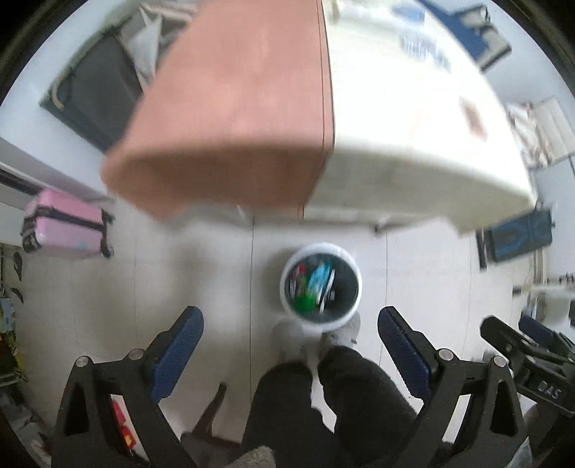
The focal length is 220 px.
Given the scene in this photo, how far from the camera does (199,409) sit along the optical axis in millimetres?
783

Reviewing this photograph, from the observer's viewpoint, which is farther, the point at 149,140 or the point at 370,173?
the point at 370,173

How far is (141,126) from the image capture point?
0.210 metres

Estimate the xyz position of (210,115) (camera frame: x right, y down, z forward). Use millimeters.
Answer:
(-91, -148, 212)

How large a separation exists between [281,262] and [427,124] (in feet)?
2.484

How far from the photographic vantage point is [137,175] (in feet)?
0.866

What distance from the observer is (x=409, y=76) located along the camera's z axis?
240mm

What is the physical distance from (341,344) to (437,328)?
1.860ft

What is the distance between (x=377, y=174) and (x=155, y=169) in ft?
1.049

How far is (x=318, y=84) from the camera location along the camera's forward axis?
22.4cm

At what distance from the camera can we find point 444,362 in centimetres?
6.1

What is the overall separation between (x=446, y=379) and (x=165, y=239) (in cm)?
105.5

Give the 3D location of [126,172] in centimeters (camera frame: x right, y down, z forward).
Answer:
(-24.4, -10.7, 25.2)

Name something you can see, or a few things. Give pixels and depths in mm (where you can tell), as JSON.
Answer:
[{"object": "pink suitcase", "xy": [64, 225]}, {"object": "table", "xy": [413, 119], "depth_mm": 223}, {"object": "pinkish cloth", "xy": [229, 108], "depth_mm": 214}, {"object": "round white trash bin", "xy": [343, 319], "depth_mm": 619}]

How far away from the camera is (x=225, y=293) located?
34.61 inches

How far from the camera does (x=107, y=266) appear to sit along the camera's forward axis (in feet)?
2.828

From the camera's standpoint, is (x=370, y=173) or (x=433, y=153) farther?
(x=370, y=173)

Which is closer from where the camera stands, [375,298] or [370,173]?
[370,173]
